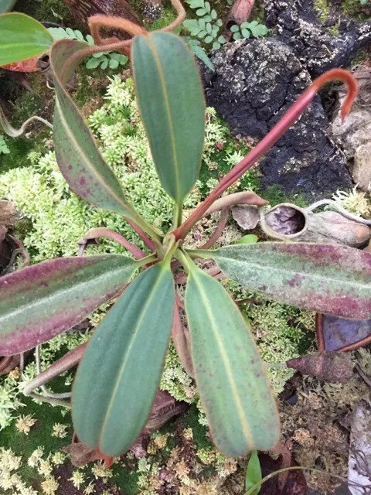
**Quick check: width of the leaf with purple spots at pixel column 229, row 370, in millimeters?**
Something like 49 millimeters.

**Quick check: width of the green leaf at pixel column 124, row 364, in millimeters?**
Something like 56 millimeters.

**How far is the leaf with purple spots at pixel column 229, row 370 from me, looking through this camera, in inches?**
Roughly 19.7 inches from the viewpoint.

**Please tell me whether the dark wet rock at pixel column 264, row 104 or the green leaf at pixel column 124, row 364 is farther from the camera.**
The dark wet rock, by depth.

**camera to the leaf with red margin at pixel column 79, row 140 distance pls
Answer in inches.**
Approximately 20.8 inches.

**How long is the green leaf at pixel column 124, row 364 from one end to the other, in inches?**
Around 5.6 inches, longest side.

